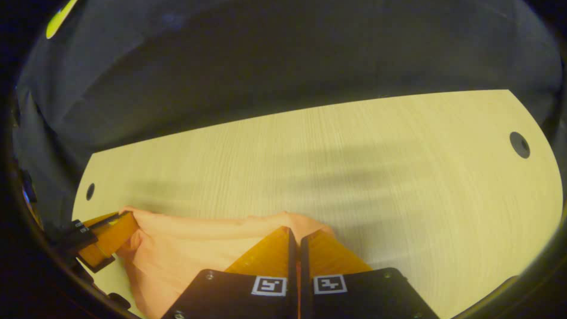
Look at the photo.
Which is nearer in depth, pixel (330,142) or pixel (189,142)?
Pixel (330,142) is nearer the lens.
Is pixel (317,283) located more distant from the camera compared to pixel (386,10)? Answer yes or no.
no
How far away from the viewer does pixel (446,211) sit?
146 mm.
